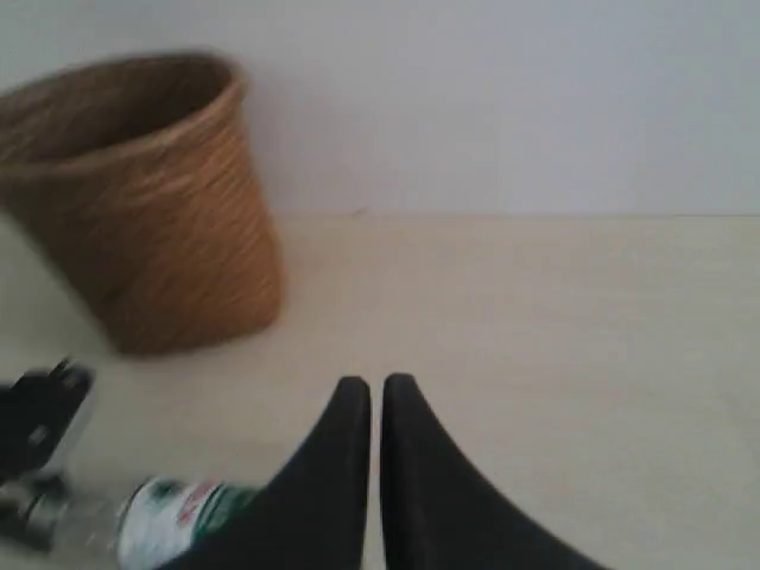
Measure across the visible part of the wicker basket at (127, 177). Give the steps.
True span: about 29.4 cm
Edges: (107, 61), (163, 352)
Span in the image = sqrt((163 - 107)^2 + (352 - 61)^2) = 296 px
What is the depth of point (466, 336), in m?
0.538
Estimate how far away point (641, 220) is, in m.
0.628
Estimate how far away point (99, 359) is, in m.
0.589
